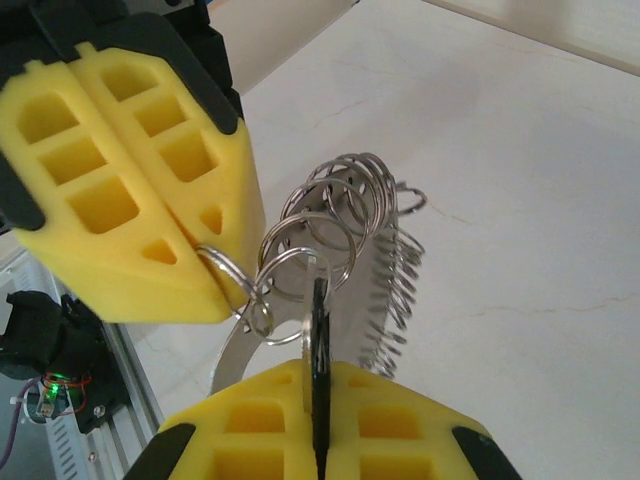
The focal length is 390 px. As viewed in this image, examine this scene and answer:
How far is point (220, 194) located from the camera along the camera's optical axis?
0.276 ft

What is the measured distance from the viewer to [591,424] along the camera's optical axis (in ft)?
1.096

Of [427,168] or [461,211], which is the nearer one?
[461,211]

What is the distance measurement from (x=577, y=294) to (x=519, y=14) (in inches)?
16.58

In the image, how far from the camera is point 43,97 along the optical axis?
0.272 ft

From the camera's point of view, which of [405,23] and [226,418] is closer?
[226,418]

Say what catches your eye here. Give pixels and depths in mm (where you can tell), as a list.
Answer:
- key [317, 330]: 65 mm
- keyring [351, 248]

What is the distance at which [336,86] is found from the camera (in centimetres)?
64.4

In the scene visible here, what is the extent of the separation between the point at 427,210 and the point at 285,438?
450 mm

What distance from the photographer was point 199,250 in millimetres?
78

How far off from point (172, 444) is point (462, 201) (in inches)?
18.34

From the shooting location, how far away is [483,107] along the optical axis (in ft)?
1.735

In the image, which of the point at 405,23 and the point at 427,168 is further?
the point at 405,23

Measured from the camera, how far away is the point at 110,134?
0.083 m

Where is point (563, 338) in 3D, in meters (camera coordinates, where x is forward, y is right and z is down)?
(0.371, 0.234, 0.094)

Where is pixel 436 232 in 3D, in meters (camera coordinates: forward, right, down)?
(0.465, 0.140, -0.009)

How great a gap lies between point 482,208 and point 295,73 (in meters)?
0.420

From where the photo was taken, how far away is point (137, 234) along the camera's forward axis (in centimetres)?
7.7
